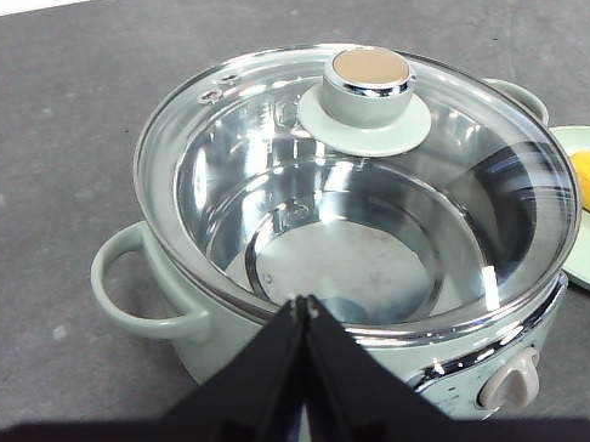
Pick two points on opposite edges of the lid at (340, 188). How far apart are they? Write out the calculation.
Actual size ≈ 23.2 cm
Opposite edges: (138, 150), (574, 232)
Size in pixels = √((574 − 138)² + (232 − 150)²) = 444 px
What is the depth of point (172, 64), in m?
0.629
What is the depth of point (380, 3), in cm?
74.8
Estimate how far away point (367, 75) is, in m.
0.268
